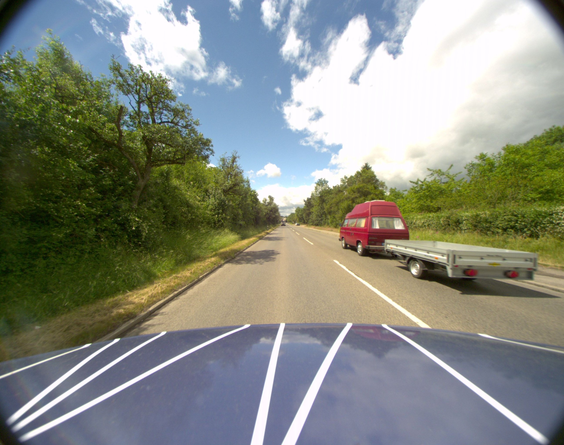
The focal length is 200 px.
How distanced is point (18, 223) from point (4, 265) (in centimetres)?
170

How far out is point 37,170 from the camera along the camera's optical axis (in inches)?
206

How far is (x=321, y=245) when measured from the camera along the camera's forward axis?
1384 cm

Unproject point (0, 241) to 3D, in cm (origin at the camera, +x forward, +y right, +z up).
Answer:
(447, -638, -37)

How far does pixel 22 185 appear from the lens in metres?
5.35

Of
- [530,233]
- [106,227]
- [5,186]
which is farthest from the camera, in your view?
[530,233]

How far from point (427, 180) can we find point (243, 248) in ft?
63.5

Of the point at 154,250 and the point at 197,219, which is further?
the point at 197,219

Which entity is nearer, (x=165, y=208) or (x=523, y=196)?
(x=165, y=208)

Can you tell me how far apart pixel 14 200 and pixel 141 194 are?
4131 mm

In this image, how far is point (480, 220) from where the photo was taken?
1210cm

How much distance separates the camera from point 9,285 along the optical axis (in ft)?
15.1

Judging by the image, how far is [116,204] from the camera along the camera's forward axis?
792 centimetres

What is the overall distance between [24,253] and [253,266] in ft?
20.9

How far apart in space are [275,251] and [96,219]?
7.86 meters

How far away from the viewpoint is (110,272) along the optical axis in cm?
621

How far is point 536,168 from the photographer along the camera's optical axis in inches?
624

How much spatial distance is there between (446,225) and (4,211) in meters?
21.0

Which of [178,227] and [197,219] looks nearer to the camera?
[178,227]

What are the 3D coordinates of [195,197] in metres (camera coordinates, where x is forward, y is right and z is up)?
(16.26, -7.22, 2.22)

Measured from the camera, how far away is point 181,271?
7287mm

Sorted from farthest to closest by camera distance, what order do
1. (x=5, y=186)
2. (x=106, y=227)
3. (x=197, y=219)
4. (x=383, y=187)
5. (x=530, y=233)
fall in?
(x=383, y=187) > (x=197, y=219) > (x=530, y=233) > (x=106, y=227) > (x=5, y=186)

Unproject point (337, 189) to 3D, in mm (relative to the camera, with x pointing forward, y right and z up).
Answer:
(49520, 13533, 8873)
